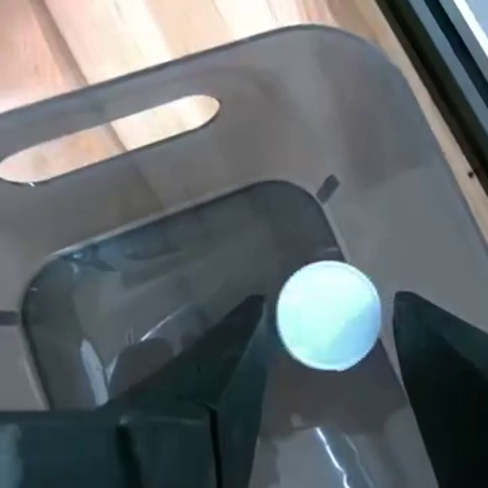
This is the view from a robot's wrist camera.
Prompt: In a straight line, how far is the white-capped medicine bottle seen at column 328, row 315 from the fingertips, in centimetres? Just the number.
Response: 0.5

